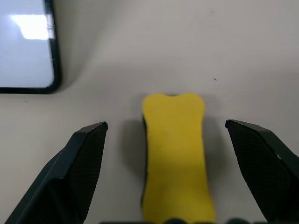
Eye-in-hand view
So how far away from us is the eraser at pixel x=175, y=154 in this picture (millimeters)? 94 mm.
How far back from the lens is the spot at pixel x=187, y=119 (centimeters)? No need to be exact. 10 cm.
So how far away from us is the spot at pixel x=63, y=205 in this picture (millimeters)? 62 mm.
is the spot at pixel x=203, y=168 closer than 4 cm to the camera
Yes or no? No.
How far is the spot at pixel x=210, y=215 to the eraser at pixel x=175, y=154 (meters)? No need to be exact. 0.03 m.
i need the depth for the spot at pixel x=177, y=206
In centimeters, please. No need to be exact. 9 cm.
